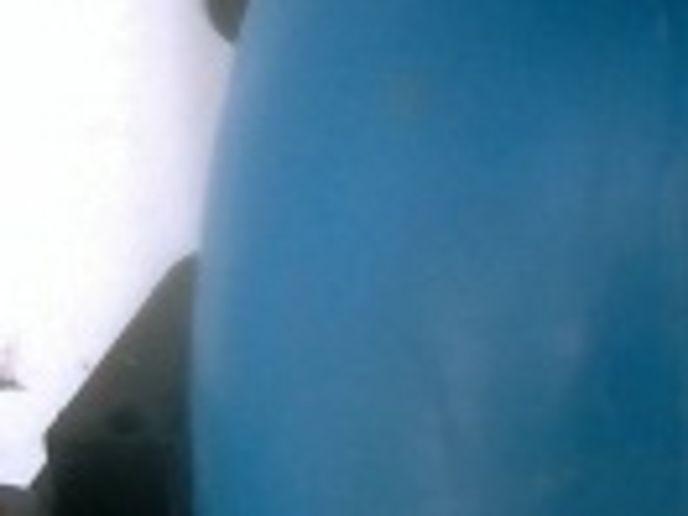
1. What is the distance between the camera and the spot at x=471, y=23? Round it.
About 7 centimeters
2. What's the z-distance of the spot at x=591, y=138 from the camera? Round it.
About 7 centimeters
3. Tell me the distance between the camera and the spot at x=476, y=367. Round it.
About 7 centimeters
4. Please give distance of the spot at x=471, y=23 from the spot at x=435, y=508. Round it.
About 3 centimeters
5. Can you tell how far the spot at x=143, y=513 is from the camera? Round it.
About 8 centimeters
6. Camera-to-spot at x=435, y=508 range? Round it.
About 7 centimeters
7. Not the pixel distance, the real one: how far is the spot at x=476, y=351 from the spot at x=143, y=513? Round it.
About 3 centimeters
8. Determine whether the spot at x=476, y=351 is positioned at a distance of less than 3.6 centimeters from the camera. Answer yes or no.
No
